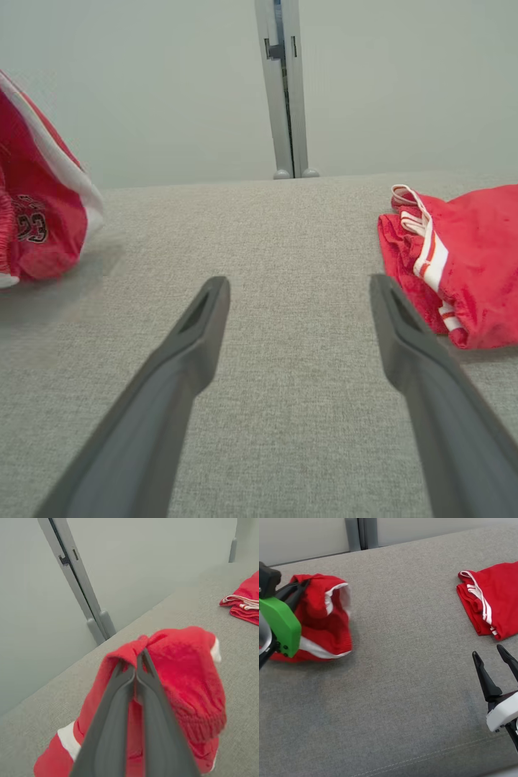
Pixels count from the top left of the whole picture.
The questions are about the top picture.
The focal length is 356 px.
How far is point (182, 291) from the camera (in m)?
0.286
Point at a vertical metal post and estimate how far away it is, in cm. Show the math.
Location: (284, 86)
Edges: (265, 90), (302, 86)
Size in pixels = √((302 - 265)² + (90 - 86)²) = 37 px
Real size ≈ 7.8 cm
Depth = focal length × real size / size in pixels = 356 × 7.8 / 37 = 75.0 cm
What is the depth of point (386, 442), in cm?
18.4
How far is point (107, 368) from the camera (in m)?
0.235
